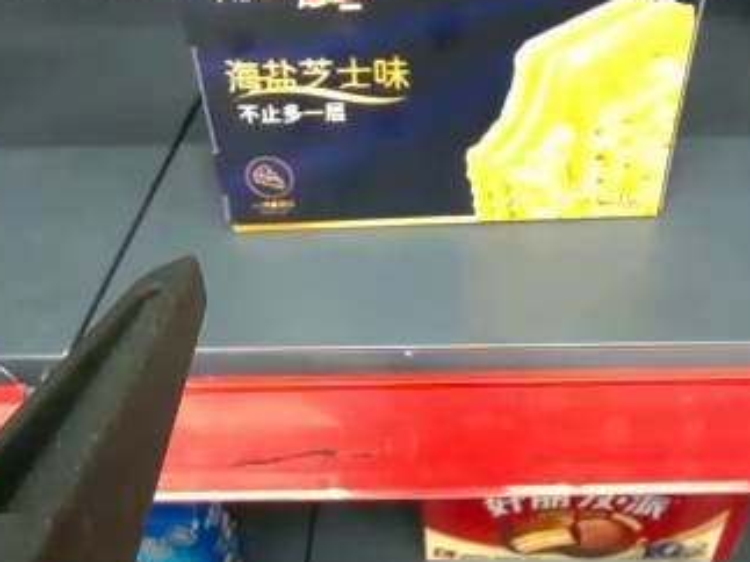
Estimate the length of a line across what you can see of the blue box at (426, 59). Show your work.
Actual size ≈ 15.7 cm
Opposite edges: (195, 68), (692, 50)
Size in the image = √((692 - 195)² + (68 - 50)²) = 497 px
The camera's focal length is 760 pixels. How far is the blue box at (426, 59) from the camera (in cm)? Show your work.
Distance = focal length · actual size / size in the image = 760 · 15.7 / 497 = 24.0 cm
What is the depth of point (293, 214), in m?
0.274
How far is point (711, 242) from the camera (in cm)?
27.0
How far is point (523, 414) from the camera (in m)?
0.230
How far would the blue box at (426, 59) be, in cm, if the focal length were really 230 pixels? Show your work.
Distance = focal length · actual size / size in the image = 230 · 15.7 / 497 = 7.3 cm
